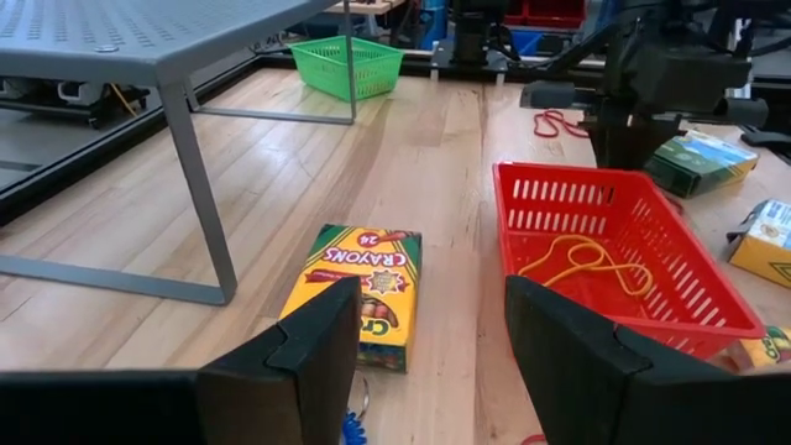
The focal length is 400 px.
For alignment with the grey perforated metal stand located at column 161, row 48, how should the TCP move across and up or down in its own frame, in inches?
The alignment correction needed for the grey perforated metal stand located at column 161, row 48 in the gripper frame is 4.8 in to the left and 2.8 in up.
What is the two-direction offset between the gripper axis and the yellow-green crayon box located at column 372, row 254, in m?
Aligning the claw with the yellow-green crayon box located at column 372, row 254 in the tool frame takes 0.028 m to the left and 0.053 m down.
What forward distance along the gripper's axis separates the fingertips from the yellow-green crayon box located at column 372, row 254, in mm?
Ignoring sideways offset, the yellow-green crayon box located at column 372, row 254 is ahead of the fingertips along the gripper's axis by 147 mm.
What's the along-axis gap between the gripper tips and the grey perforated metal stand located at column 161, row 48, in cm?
The approach-axis offset between the TCP and the grey perforated metal stand located at column 161, row 48 is 10.7 cm.
